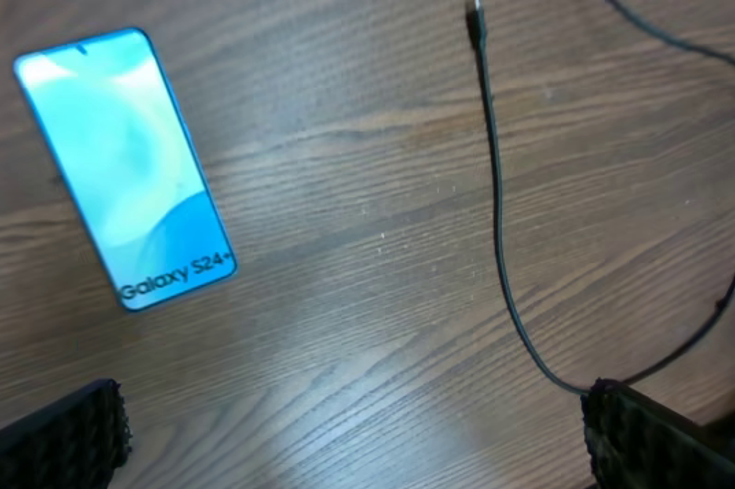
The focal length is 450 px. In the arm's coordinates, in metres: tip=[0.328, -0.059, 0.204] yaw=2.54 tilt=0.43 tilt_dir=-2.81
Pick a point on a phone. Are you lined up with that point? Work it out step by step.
Phone: at (96, 86)
Going straight down, the gripper lands at: (258, 260)
Error right in the image ≈ -0.090 m
Error up in the image ≈ 0.104 m
Image right, in the arm's axes = (cos(yaw), sin(yaw)) = (cos(2.54), sin(2.54)) = (-0.824, 0.566)
Image up, in the arm's axes = (-sin(yaw), cos(yaw)) = (-0.566, -0.824)
Move = error right × image right + error up × image up = -0.090 × (-0.824, 0.566) + 0.104 × (-0.566, -0.824) = (0.015, -0.137) m
New position = tip + move = (0.328, -0.059) + (0.015, -0.137) = (0.343, -0.196) m
Length of the move = √(0.015² + (-0.137)²) = 0.138 m
Lined up (within 0.02 m)? 0.138 ≥ 0.02, so no
